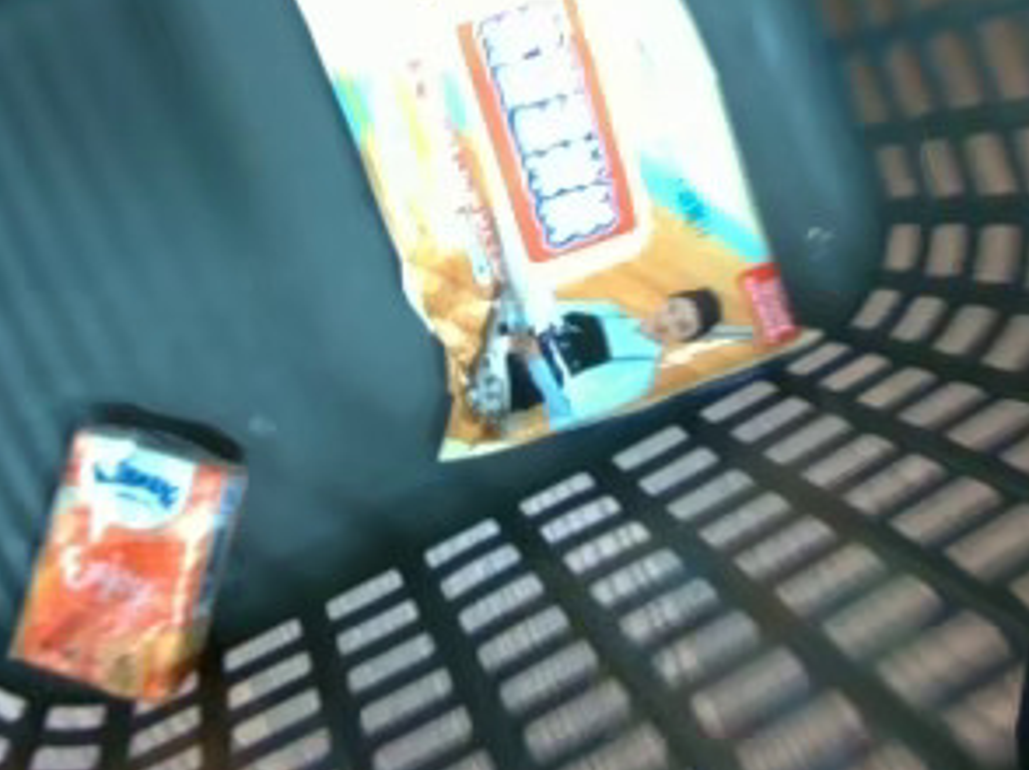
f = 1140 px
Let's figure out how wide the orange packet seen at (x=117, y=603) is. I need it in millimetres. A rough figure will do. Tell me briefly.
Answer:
About 54 millimeters.
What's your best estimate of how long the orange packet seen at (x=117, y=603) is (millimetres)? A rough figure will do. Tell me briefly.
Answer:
Roughly 79 millimeters.
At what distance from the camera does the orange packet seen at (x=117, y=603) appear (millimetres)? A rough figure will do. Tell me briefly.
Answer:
Roughly 348 millimeters from the viewpoint.
